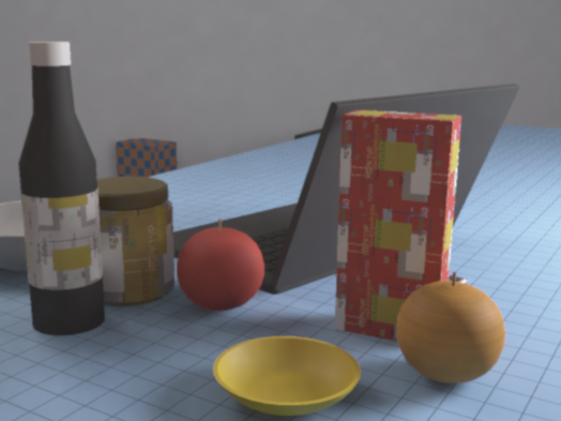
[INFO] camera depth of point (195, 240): 60.7 centimetres
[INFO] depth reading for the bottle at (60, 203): 54.2 centimetres
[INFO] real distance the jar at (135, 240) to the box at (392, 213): 22.4 centimetres
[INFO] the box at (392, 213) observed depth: 54.6 centimetres
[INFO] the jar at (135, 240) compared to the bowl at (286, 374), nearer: the bowl
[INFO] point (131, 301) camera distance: 62.5 centimetres
